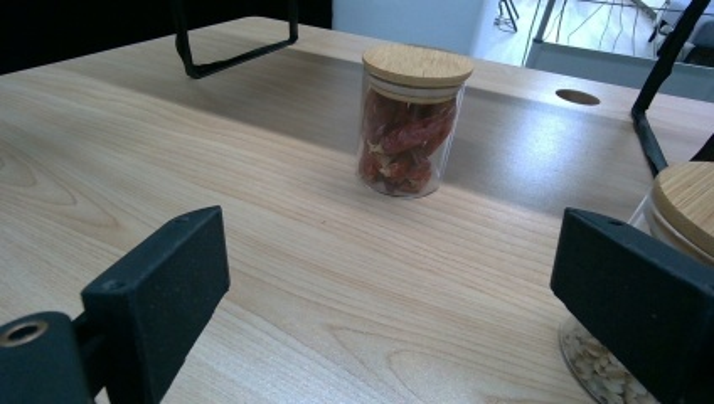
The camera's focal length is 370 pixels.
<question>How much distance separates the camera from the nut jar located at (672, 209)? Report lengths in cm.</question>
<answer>11.5 cm</answer>
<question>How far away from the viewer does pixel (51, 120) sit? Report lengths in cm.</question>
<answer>30.6 cm</answer>
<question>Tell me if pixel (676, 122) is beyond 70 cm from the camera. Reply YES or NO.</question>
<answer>NO</answer>
